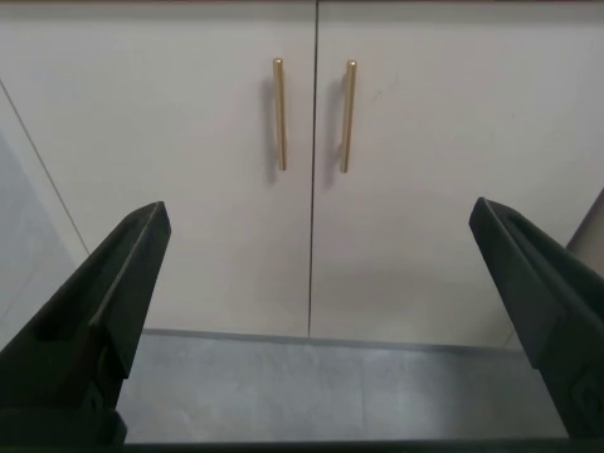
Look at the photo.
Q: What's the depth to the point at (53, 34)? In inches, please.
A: That's 17.5 inches.
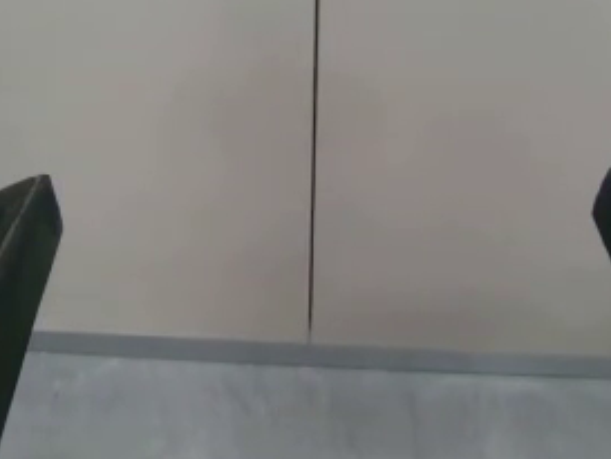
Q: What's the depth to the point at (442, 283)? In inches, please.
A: That's 27.5 inches.
